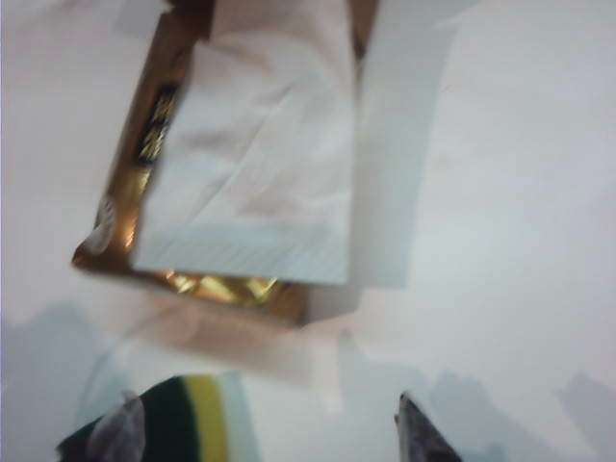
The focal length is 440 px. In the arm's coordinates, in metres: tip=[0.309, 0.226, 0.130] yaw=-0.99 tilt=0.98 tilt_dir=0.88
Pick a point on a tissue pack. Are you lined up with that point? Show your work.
Tissue pack: pixel (251, 153)
Where the gripper would land if lowered straight down: (390, 400)
Error right in the picture ≈ -0.036 m
Error up in the picture ≈ 0.089 m
Picture right, in the arm's axes = (cos(yaw), sin(yaw)) = (cos(-0.99), sin(-0.99)) = (0.549, -0.836)
Picture up, in the arm's axes = (-sin(yaw), cos(yaw)) = (0.836, 0.549)
Move = error right × picture right + error up × picture up = -0.036 × (0.549, -0.836) + 0.089 × (0.836, 0.549) = (0.055, 0.079) m
Goal = tip + move = (0.309, 0.226) + (0.055, 0.079) = (0.364, 0.305) m
Distance to move = √(0.055² + 0.079²) = 0.096 m
Lined up (within 0.02 m)? 0.096 ≥ 0.02, so no
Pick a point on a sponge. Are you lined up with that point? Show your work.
Sponge: pixel (182, 423)
Where the gripper would land if lowered straight down: (390, 400)
Error right in the picture ≈ -0.080 m
Error up in the picture ≈ -0.011 m
Picture right, in the arm's axes = (cos(yaw), sin(yaw)) = (cos(-0.99), sin(-0.99)) = (0.549, -0.836)
Picture up, in the arm's axes = (-sin(yaw), cos(yaw)) = (0.836, 0.549)
Move = error right × picture right + error up × picture up = -0.080 × (0.549, -0.836) + (-0.011) × (0.836, 0.549) = (-0.053, 0.061) m
Goal = tip + move = (0.309, 0.226) + (-0.053, 0.061) = (0.256, 0.287) m
Distance to move = √((-0.053)² + 0.061²) = 0.081 m
Lined up (within 0.02 m)? 0.081 ≥ 0.02, so no
